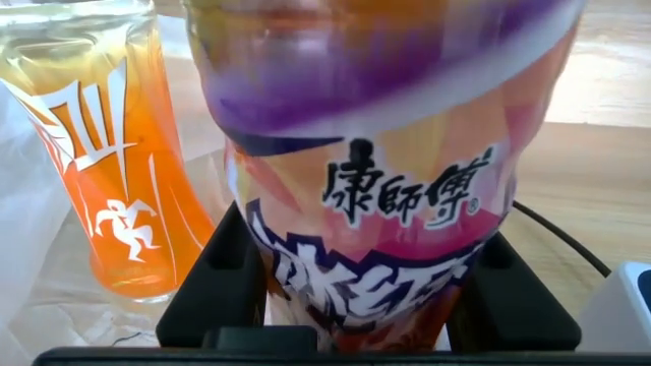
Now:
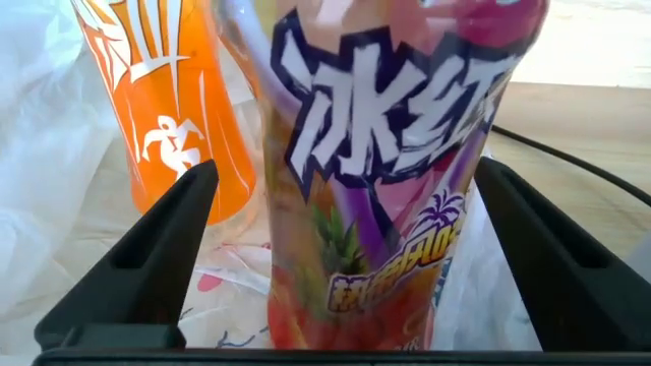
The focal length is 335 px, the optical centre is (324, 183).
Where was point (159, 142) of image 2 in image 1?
[110, 220]
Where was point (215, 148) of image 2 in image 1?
[168, 221]
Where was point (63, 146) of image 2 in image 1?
[22, 213]
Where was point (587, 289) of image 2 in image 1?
on the gripper
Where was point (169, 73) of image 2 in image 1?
[116, 161]
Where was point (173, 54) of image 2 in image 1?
[119, 143]
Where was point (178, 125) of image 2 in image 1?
[127, 207]
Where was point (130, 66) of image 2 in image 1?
[75, 159]
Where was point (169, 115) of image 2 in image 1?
[117, 199]
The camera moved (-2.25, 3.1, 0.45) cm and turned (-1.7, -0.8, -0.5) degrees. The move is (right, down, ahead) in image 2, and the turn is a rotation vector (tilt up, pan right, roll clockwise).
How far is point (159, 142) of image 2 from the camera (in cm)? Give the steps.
Match in image 1: (110, 220)
Lens distortion: small
Without the rotation = (110, 220) rotated by (1.7, 0.8, 0.5) degrees = (117, 208)
Parallax in y = 208 − 142 = 66 px
Pixels from centre = 208 − 183 = 25 px
Depth = (focal length × move down − pixels from centre × move ahead) ÷ parallax = (335 × 3.1 − 25 × 0.45) ÷ 66 = (1038.5 − 11.25) ÷ 66 = 1027.25 ÷ 66 = 15.6 cm
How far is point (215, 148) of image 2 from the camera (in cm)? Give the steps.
Match in image 1: (168, 221)
Lens distortion: small
Without the rotation = (168, 221) rotated by (1.7, 0.8, 0.5) degrees = (174, 209)
Parallax in y = 209 − 148 = 61 px
Pixels from centre = 209 − 183 = 26 px
Depth = (focal length × move down − pixels from centre × move ahead) ÷ parallax = (335 × 3.1 − 26 × 0.45) ÷ 61 = (1038.5 − 11.7) ÷ 61 = 1026.8 ÷ 61 = 16.8 cm
